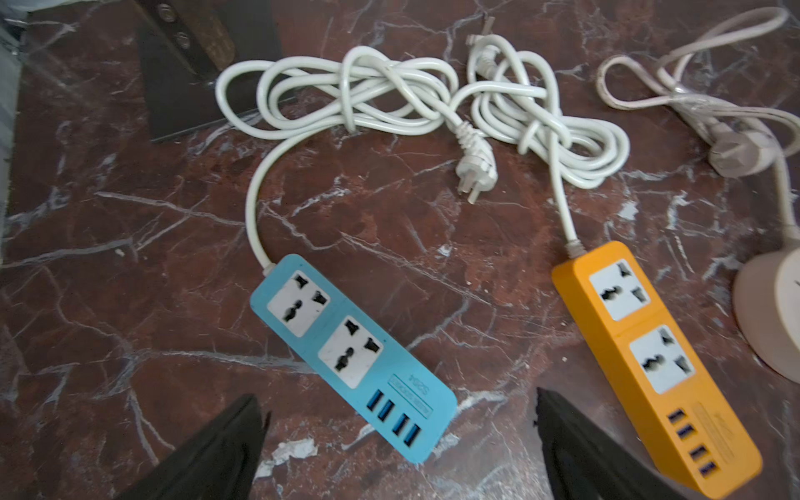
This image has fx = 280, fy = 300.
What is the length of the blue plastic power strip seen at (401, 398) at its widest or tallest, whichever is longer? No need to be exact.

158 mm

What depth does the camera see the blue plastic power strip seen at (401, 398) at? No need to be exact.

186 mm

